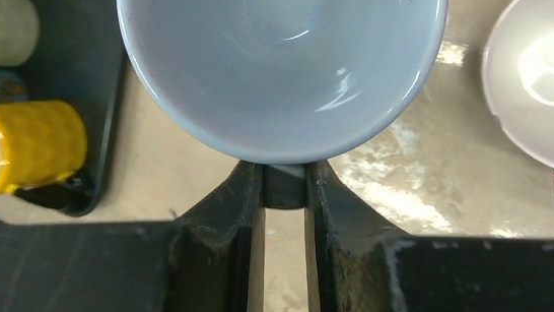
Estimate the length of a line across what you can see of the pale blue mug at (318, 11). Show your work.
Real span ≈ 8.4 cm
Edges: (119, 11), (445, 11)
Span in the image = 445 − 119 = 326 px
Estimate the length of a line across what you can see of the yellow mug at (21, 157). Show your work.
Real span ≈ 8.0 cm
Edges: (16, 103), (25, 188)
Span in the image = √((25 − 16)² + (188 − 103)²) = 85 px
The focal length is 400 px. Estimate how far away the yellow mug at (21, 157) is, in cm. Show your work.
Distance from the camera = focal length × real span / span in the image = 400 × 8.0 / 85 = 37.6 cm
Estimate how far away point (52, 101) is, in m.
0.418
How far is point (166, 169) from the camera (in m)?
0.388
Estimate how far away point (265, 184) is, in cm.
12.1
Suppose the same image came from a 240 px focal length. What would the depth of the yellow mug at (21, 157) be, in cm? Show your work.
Distance from the camera = focal length × real span / span in the image = 240 × 8.0 / 85 = 22.6 cm
